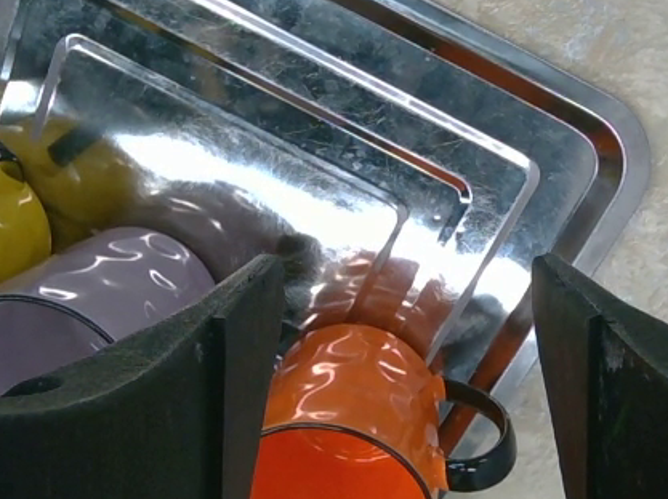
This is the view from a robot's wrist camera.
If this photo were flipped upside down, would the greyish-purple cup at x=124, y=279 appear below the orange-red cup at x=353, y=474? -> yes
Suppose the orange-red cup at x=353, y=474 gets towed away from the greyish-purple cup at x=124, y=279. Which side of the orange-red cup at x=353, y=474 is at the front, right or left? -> right
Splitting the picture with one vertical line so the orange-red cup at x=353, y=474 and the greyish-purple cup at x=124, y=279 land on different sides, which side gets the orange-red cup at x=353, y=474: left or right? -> right
